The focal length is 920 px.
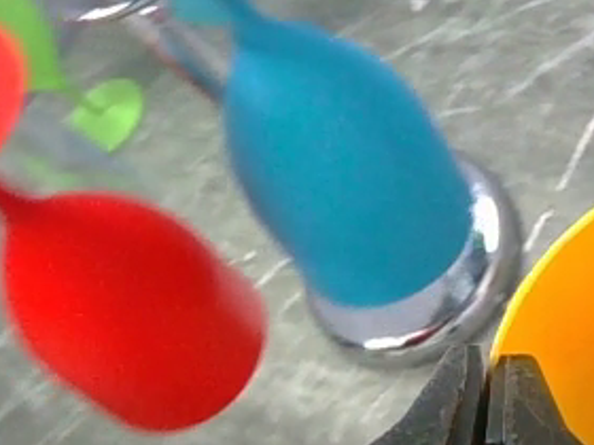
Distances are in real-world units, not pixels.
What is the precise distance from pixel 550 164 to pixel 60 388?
387 mm

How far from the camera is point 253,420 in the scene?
24.01 inches

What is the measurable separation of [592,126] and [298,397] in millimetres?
254

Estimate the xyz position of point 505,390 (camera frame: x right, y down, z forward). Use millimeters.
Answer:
(26, 21, 112)

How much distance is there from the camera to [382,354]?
575mm

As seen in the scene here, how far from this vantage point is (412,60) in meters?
0.668

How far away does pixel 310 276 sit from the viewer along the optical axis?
0.365 metres

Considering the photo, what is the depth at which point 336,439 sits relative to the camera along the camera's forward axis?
57.1 centimetres

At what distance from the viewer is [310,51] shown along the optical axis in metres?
0.320

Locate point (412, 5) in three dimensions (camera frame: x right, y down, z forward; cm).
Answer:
(8.7, -16.2, 69.1)

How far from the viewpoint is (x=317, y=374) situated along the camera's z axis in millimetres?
598

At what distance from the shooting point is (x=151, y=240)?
367 mm

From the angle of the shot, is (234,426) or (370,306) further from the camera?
(234,426)

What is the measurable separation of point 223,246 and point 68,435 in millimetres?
168

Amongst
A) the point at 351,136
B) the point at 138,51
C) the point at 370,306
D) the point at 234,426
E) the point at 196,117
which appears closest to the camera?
the point at 351,136

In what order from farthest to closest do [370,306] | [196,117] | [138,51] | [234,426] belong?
[138,51], [196,117], [234,426], [370,306]

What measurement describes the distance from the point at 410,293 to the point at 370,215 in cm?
4.4

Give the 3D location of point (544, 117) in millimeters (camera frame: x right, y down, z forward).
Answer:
(160, -69, 585)

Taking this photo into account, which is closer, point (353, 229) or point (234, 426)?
point (353, 229)

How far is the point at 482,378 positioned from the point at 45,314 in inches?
10.36

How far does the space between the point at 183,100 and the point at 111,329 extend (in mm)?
440

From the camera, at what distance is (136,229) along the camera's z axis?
1.194 ft

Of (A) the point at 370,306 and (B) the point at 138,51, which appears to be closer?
(A) the point at 370,306
